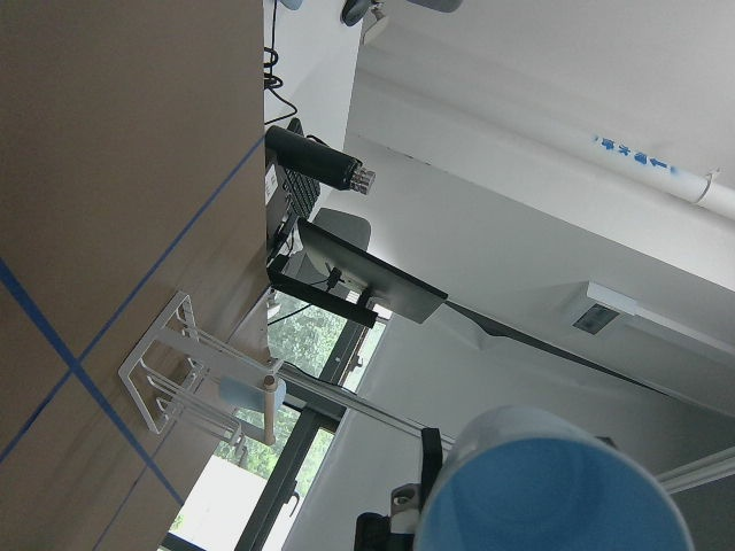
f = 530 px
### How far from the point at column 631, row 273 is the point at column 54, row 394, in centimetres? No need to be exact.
Around 240 centimetres, point to point.

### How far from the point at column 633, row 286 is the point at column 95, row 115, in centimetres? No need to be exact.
Around 249 centimetres, point to point.

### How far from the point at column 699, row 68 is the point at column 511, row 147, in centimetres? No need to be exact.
Around 84 centimetres, point to point.

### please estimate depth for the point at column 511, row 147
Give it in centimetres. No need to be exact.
I'd estimate 247 centimetres.

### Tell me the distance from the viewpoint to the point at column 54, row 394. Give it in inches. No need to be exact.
The camera is 21 inches from the point at column 54, row 394.

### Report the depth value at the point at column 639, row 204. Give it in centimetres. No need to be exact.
Maybe 240 centimetres.

